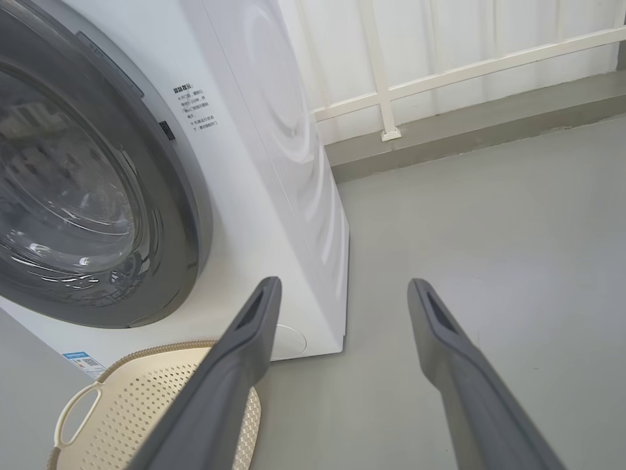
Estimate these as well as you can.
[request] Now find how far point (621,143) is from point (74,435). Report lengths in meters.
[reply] Close to 1.238 m.
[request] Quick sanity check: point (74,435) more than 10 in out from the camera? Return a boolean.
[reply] true
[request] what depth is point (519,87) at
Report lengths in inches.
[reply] Maybe 37.4 in.
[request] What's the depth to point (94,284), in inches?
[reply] 18.5 in.
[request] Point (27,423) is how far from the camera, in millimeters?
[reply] Approximately 725 mm.
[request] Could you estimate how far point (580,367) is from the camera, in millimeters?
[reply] Approximately 387 mm.
